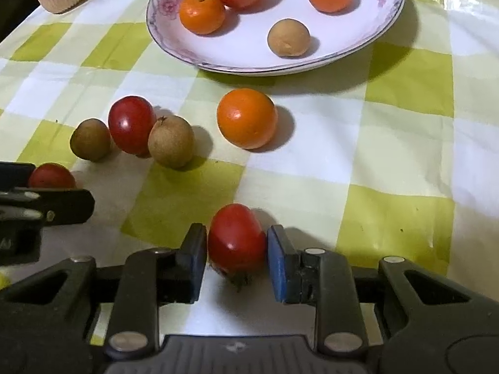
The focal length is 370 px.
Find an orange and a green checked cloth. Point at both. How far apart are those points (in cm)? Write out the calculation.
Orange: at (246, 116), depth ≈ 18.6 cm
Green checked cloth: at (464, 145), depth ≈ 17.4 cm
Offset across the image ≈ 12.2 cm
Depth offset = 18.6 - 17.4 = 1.2 cm
Distance = √(offset across the image² + depth offset²) = √(12.2² + 1.2²) = 12.3 cm
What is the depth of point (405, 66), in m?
0.214
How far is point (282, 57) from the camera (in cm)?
22.9
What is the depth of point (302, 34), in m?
0.215
